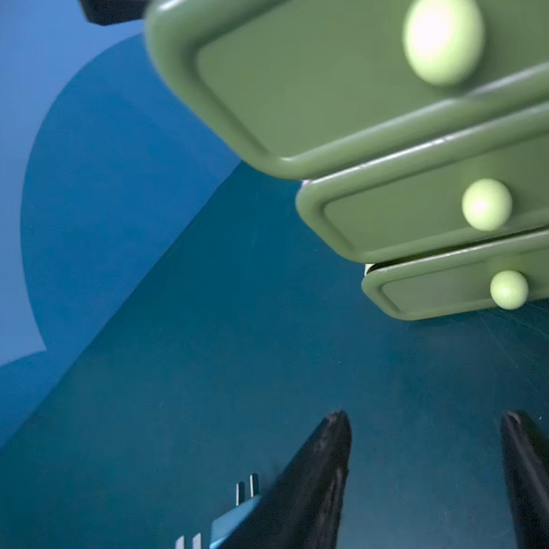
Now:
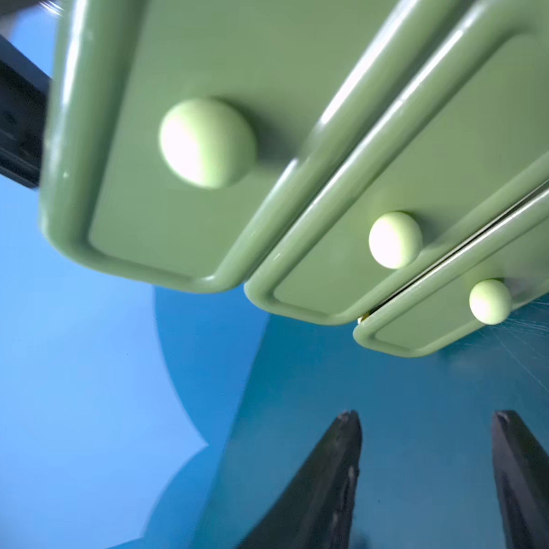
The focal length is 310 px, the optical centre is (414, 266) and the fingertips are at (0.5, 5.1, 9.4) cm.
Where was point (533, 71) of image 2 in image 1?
out of view
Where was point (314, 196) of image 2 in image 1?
[446, 134]
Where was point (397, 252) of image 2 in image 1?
[489, 217]
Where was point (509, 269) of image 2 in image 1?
[537, 268]
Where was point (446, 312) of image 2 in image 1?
[453, 287]
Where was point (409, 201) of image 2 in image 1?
[511, 178]
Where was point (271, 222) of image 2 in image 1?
[393, 136]
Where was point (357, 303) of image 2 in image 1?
[388, 248]
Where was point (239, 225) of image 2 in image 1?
[360, 125]
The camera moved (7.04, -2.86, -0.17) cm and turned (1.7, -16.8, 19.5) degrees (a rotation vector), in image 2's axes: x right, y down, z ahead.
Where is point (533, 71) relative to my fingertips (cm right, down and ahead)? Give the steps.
In image 1: out of view, so can't triangulate
Estimated depth ≈ 9.0 cm
Right of the camera ≈ 3.5 cm
Down from the camera ≈ -5.3 cm
Offset = (right, down, depth) - fingertips = (3.5, -5.3, 9.0) - (0.5, 5.1, 9.4) = (3.0, -10.4, -0.4) cm
Between the fingers? no
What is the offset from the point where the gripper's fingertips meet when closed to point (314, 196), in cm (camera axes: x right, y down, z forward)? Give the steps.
In image 1: (446, 134)
Lens distortion: small
Without the rotation = (446, 134) rotated by (-1.7, 16.8, -19.5) degrees = (492, 119)
Disparity in x = 492 - 314 = 178 px
Pixels from centre = 492 - 414 = 78 px
Depth = (focal length × move right - pixels from centre × move ahead) / disparity = (310 × 7.04 - 78 × (-0.17)) / 178 = (2182.4 - (-13.26)) / 178 = 2195.66 / 178 = 12.3 cm
Right of the camera ≈ -4.0 cm
Down from the camera ≈ -2.6 cm
Offset = (right, down, depth) - fingertips = (-4.0, -2.6, 12.3) - (0.5, 5.1, 9.4) = (-4.5, -7.7, 2.9) cm
Between the fingers? no
